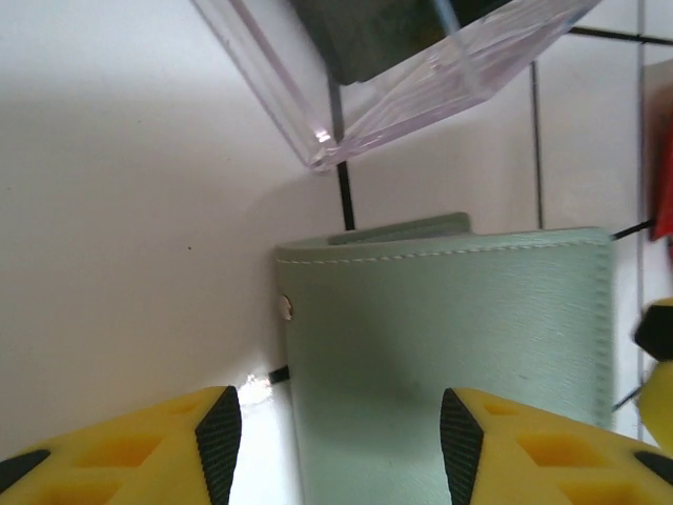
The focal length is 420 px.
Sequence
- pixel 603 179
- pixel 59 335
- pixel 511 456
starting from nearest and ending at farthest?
pixel 511 456 < pixel 59 335 < pixel 603 179

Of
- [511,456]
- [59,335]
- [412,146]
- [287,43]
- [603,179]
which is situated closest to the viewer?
[511,456]

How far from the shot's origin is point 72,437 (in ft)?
0.221

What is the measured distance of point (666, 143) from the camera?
0.238 meters

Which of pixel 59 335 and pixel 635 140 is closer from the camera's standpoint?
pixel 59 335

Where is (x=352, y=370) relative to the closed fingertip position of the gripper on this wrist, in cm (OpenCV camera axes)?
(0.3, -0.5, 1.1)

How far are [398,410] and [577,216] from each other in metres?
0.147

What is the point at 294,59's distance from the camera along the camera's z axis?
10.8cm

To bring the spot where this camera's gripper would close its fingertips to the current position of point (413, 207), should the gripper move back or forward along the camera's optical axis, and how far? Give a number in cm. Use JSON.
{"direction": "forward", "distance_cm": 4.3}

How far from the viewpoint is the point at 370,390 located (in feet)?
0.342

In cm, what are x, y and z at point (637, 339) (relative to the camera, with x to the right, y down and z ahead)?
(9.8, 2.7, 13.3)

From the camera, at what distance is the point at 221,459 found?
0.081 m

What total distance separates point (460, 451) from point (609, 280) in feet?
0.168

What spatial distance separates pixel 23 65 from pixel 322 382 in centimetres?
9.3

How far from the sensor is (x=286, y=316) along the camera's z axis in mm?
110

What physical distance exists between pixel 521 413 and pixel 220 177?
3.25 inches

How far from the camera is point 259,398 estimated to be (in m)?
0.112

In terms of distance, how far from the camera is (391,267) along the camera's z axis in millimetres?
99

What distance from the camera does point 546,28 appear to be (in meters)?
0.090

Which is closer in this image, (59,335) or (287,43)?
(59,335)

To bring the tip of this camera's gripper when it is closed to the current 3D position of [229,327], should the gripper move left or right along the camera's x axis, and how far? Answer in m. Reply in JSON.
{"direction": "left", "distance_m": 0.028}

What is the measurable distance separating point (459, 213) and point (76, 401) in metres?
0.126

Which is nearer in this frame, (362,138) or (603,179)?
(362,138)

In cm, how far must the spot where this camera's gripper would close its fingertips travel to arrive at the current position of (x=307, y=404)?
1.9

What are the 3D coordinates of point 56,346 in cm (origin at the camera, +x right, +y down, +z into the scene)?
(-5.8, 1.9, 8.5)

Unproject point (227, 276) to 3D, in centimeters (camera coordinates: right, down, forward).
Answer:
(-2.7, 0.5, 10.5)

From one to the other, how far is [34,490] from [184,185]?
64 mm
